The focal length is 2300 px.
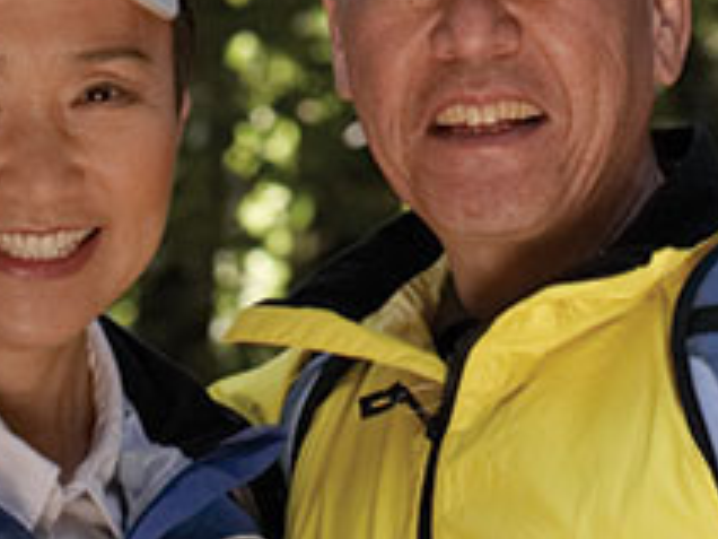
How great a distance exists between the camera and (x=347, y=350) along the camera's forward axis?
9.34ft

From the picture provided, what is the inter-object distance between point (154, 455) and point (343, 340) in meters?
0.27

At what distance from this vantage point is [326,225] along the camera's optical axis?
6181 millimetres

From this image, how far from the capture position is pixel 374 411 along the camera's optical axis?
9.55ft

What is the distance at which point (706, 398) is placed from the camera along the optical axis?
96.3 inches

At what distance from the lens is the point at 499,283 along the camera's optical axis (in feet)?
10.0

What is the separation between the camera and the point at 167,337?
20.9 ft

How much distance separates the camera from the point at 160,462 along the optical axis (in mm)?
2778

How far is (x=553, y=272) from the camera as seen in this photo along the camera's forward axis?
3054 mm

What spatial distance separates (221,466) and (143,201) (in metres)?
0.33

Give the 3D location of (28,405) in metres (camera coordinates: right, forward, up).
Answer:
(-0.40, 2.81, -0.16)

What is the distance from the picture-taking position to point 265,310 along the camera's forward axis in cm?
297

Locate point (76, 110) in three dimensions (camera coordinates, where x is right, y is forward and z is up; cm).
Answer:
(-33, 268, 19)

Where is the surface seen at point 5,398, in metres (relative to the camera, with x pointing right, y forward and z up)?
(-0.43, 2.79, -0.16)

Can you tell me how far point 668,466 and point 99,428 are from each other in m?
0.75

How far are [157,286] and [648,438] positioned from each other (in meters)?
3.96

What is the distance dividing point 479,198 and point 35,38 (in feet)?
2.06

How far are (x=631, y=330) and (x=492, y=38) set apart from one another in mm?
441
